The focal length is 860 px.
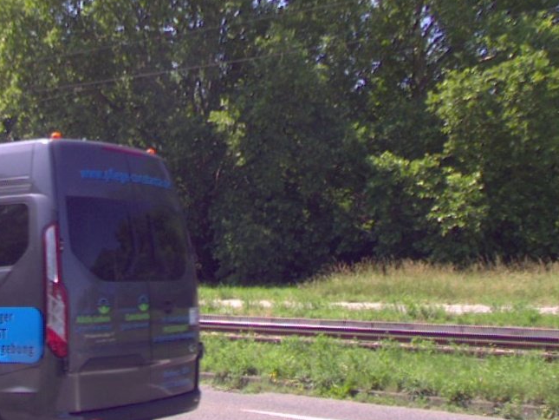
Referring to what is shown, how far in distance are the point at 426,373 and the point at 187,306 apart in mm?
6135

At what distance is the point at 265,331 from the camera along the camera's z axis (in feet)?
18.0

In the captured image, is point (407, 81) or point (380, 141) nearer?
point (380, 141)

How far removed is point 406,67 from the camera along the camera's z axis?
47.1m

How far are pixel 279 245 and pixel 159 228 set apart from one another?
1011 millimetres

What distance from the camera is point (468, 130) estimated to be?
34526 millimetres

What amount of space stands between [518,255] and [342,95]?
9594 millimetres

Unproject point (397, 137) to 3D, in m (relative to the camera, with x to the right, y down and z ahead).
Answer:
(4.48, -2.77, 36.28)

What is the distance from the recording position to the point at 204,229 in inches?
204

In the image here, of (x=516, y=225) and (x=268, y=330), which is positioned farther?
(x=516, y=225)

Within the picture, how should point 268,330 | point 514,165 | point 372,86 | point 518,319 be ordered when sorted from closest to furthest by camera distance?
point 268,330 < point 518,319 < point 514,165 < point 372,86

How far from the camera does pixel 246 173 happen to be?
18.6 feet

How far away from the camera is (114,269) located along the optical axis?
5217 mm

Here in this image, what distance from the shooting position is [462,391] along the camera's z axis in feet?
33.3

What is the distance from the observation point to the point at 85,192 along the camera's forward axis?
5.42m

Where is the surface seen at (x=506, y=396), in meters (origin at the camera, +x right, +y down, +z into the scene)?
(2.36, 1.95, 9.97)

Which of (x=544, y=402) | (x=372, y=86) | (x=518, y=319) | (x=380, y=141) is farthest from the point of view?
(x=372, y=86)

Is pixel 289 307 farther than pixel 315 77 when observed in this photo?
No

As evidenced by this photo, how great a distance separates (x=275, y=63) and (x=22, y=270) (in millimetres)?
29696

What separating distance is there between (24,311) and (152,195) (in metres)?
1.19

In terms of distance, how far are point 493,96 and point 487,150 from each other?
1.93 meters

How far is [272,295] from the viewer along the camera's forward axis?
5619 mm

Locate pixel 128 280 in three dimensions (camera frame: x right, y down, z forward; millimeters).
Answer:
(-905, 413, 5137)
